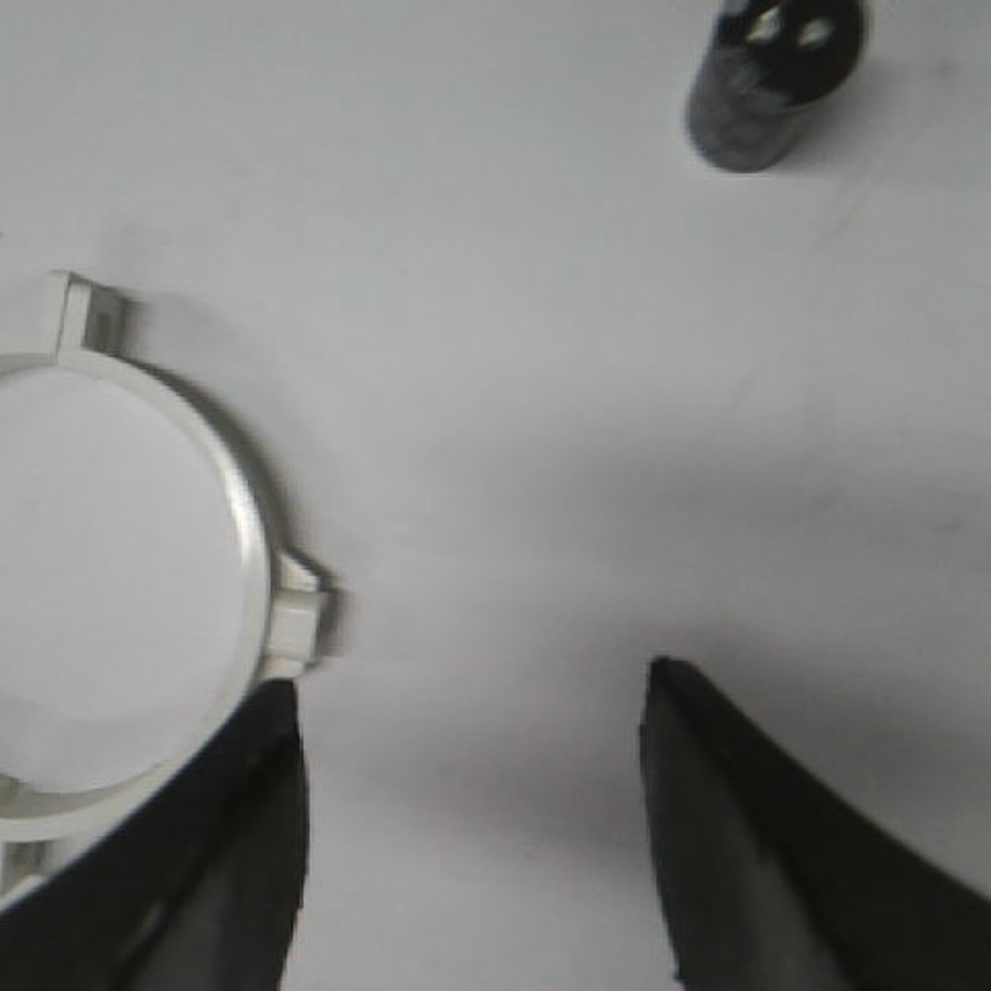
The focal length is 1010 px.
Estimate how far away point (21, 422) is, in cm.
26.8
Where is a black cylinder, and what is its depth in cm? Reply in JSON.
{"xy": [777, 52], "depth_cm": 21.0}
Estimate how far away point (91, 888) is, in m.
0.074
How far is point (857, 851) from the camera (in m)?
0.076
